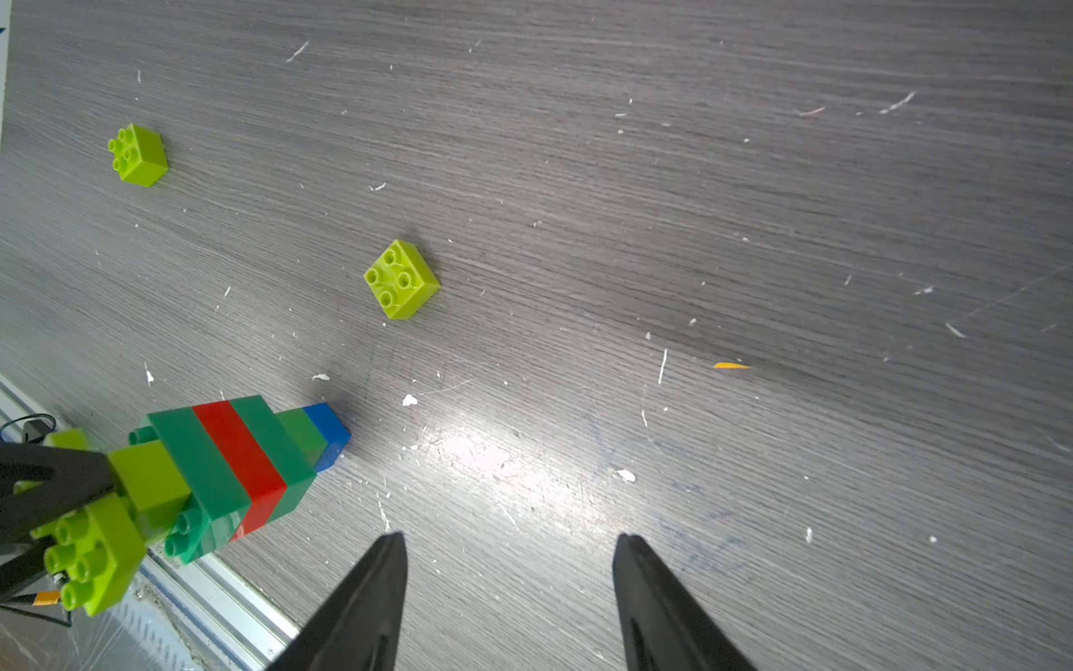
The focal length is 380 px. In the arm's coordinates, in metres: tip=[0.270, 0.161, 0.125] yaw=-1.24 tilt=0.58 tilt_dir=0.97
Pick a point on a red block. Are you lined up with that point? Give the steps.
Red block: pixel (233, 458)
Going straight down, the gripper lands at: (600, 438)
Gap right in the picture ≈ -0.174 m
Gap up in the picture ≈ -0.009 m
Picture right, in the arm's axes = (cos(yaw), sin(yaw)) = (cos(-1.24), sin(-1.24)) = (0.325, -0.946)
Picture up, in the arm's axes = (-sin(yaw), cos(yaw)) = (0.946, 0.325)
Move = gap right * picture right + gap up * picture up = -0.174 * (0.325, -0.946) + (-0.009) * (0.946, 0.325) = (-0.065, 0.162) m
New position = tip + move = (0.270, 0.161) + (-0.065, 0.162) = (0.205, 0.323) m
Distance to move = sqrt((-0.065)^2 + 0.162^2) = 0.175 m
Lined up (within 0.02 m)? 0.175 >= 0.02, so no
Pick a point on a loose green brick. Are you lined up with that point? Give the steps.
Loose green brick: pixel (402, 280)
Going straight down, the gripper lands at: (600, 438)
Gap right in the picture ≈ -0.112 m
Gap up in the picture ≈ 0.081 m
Picture right, in the arm's axes = (cos(yaw), sin(yaw)) = (cos(-1.24), sin(-1.24)) = (0.325, -0.946)
Picture up, in the arm's axes = (-sin(yaw), cos(yaw)) = (0.946, 0.325)
Move = gap right * picture right + gap up * picture up = -0.112 * (0.325, -0.946) + 0.081 * (0.946, 0.325) = (0.040, 0.132) m
New position = tip + move = (0.270, 0.161) + (0.040, 0.132) = (0.310, 0.293) m
Distance to move = sqrt(0.040^2 + 0.132^2) = 0.138 m
Lined up (within 0.02 m)? 0.138 >= 0.02, so no
